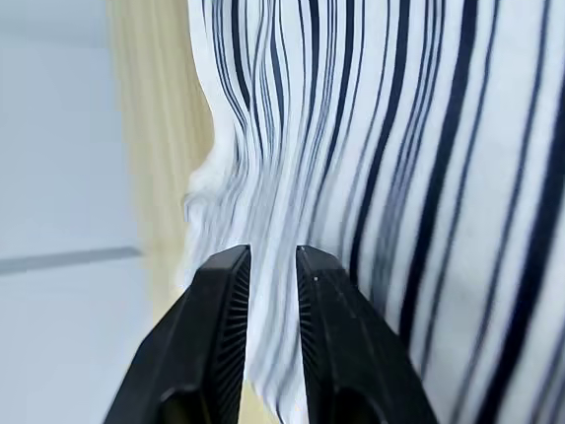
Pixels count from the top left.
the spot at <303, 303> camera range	3.1 in
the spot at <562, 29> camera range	2.3 in
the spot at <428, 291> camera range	3.0 in
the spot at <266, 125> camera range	6.0 in
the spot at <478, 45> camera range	2.8 in
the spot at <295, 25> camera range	5.1 in
